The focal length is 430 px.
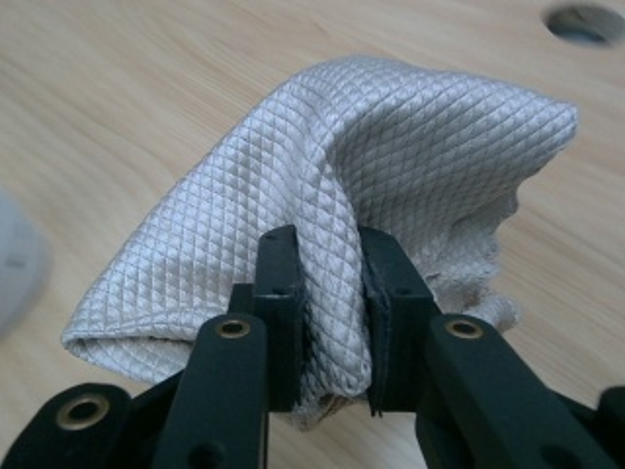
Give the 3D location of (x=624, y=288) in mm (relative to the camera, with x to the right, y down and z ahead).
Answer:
(127, 22, 180)

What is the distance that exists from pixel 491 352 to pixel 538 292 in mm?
133

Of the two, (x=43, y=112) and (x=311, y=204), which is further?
(x=43, y=112)

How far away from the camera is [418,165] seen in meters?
0.098

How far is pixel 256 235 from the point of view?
10.5cm

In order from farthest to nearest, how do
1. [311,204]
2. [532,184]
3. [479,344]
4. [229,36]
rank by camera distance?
[229,36] > [532,184] > [311,204] > [479,344]

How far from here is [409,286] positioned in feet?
0.259

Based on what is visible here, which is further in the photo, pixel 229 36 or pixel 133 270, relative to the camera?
pixel 229 36

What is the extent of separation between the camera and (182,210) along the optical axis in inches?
4.16

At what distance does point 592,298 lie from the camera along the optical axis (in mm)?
178

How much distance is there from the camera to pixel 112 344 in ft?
0.335

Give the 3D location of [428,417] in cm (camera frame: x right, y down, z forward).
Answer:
(2.0, 3.2, 7.5)

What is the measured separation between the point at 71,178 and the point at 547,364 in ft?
0.800

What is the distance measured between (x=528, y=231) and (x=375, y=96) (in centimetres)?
13.9

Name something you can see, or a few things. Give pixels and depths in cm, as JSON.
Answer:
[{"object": "grey cloth", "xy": [383, 147], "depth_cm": 9.4}]

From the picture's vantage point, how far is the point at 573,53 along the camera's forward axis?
265 millimetres

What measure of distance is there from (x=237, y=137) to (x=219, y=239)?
0.026 meters

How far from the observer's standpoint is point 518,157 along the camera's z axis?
9.9 cm
